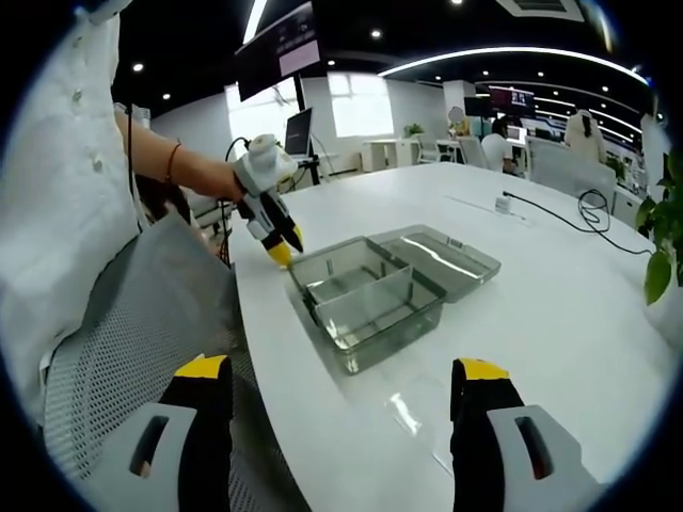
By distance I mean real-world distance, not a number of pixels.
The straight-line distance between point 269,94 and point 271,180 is 5.20 m.
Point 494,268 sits 0.24 m from the camera.
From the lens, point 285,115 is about 4.11 m away.
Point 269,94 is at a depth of 3.78 m.
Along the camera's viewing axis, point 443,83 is 4.13 m out.
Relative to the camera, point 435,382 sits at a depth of 0.17 m.
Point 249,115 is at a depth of 3.85 m.
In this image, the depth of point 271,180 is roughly 0.29 m.
